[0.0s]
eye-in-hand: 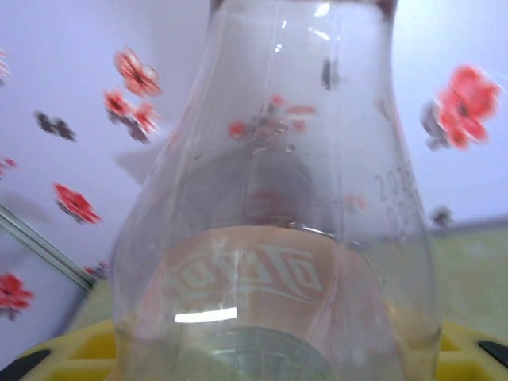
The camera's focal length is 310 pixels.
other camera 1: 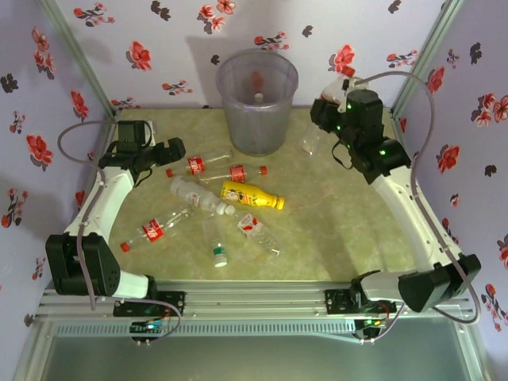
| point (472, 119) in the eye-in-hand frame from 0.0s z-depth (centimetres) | 41 |
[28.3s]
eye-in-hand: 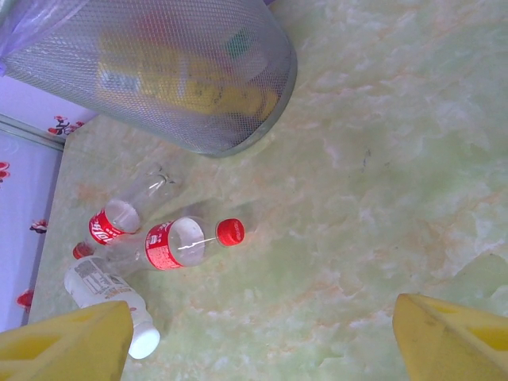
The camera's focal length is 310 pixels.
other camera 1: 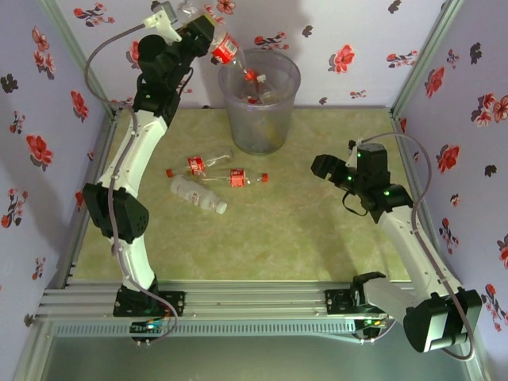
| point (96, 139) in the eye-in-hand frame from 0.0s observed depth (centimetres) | 53 |
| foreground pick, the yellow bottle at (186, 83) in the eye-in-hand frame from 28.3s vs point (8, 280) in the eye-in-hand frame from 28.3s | yellow bottle at (186, 83) in the eye-in-hand frame from 28.3s |
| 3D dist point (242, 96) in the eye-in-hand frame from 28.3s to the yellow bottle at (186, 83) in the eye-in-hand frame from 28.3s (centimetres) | 7 |
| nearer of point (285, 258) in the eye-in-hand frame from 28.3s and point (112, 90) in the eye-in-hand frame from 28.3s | point (112, 90) in the eye-in-hand frame from 28.3s |
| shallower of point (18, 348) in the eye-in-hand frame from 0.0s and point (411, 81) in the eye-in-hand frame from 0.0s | point (411, 81) in the eye-in-hand frame from 0.0s |
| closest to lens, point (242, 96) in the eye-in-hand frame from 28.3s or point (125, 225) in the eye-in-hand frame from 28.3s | point (242, 96) in the eye-in-hand frame from 28.3s |
